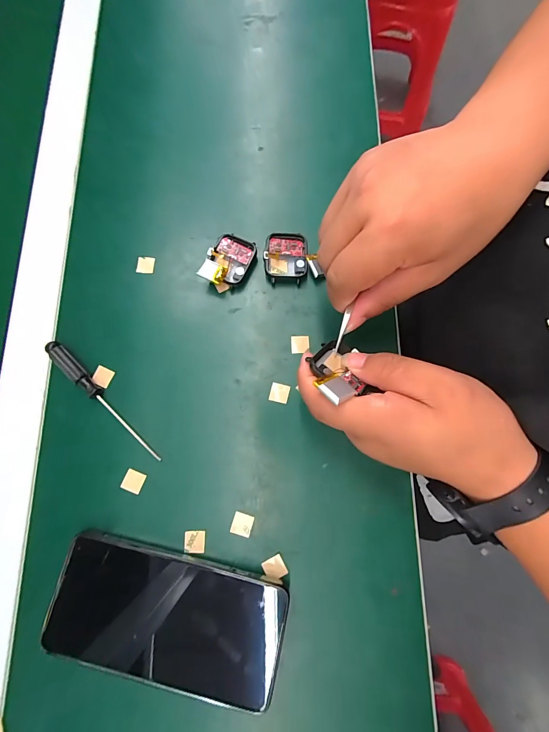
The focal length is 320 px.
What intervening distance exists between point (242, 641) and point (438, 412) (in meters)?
0.199

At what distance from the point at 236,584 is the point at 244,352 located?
6.81 inches

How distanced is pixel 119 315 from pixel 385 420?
0.773 feet

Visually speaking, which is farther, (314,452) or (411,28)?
(411,28)

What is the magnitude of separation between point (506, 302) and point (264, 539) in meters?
0.241

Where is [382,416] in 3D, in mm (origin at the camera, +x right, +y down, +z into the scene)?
(63, 29, 187)

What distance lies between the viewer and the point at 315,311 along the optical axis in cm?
28.9

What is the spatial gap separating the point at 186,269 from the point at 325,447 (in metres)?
0.199

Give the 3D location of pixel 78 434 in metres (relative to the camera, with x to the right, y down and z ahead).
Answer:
(-0.163, 0.057, 0.270)

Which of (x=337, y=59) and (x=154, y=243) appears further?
(x=337, y=59)

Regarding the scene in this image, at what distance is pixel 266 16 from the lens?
1.181ft

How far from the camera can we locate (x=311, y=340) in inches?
11.12

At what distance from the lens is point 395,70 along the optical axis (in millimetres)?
1209

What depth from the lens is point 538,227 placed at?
18.9 cm

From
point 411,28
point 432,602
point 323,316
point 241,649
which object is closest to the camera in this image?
point 241,649

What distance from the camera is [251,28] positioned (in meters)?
0.358

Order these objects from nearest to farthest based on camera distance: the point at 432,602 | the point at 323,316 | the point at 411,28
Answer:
the point at 323,316, the point at 432,602, the point at 411,28

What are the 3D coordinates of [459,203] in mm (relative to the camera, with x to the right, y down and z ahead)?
(92, -81, 161)

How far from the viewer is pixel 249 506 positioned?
0.252 m

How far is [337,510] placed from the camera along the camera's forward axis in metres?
0.250

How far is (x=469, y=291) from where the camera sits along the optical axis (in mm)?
242

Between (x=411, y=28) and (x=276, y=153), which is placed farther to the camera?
(x=411, y=28)

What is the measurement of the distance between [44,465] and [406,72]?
1.668 meters
